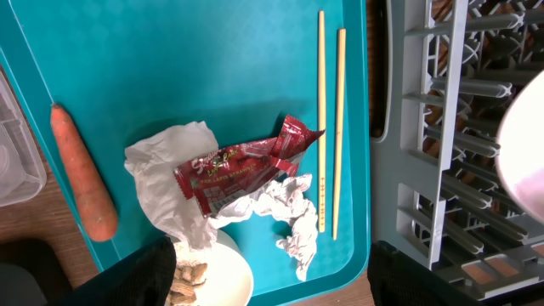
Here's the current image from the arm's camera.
(1) Compared to the white tissue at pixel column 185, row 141, does the carrot lie to the left or the right in this wrist-camera image?
Solution: left
(2) Pick the shiny red snack wrapper as your reference: is the carrot to the left or to the right in the frame?
Solution: left
(3) The carrot stays where it is. Does the white tissue need to move up or down in the image to get there?
Solution: down
(4) In the image, does the teal tray at pixel column 150, row 65 appear up or down from the shiny red snack wrapper?
Solution: up
